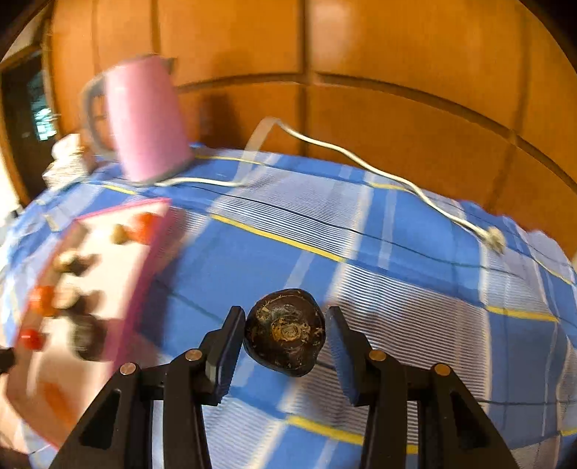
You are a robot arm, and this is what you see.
The actual distance between the point at column 165, row 264 and the point at column 371, row 151 is close to 36.2 cm.
In the depth comparison of the point at column 374, row 302 and the point at column 416, row 166, the closer one is the point at column 374, row 302.
The distance between the lens and the point at column 415, row 286 is 19.7 cm.
The range from the camera to the point at column 397, row 367 is 6.3 cm.
In this image, the depth of the point at column 165, row 264 is roughly 21.2 cm.
Between the point at column 371, row 151 and the point at column 203, row 378, the nearer to the camera turns out to be the point at column 203, row 378.
